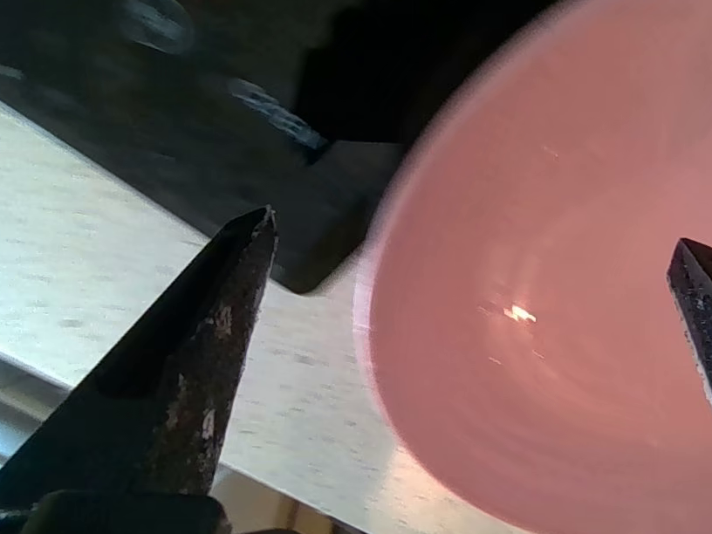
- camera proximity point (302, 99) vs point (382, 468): Point (302, 99).
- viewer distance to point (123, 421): 7.3 cm.
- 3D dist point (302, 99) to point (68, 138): 6.3 cm.
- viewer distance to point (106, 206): 17.2 cm.
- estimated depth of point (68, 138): 15.4 cm.
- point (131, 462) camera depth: 6.8 cm.
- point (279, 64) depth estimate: 13.4 cm.
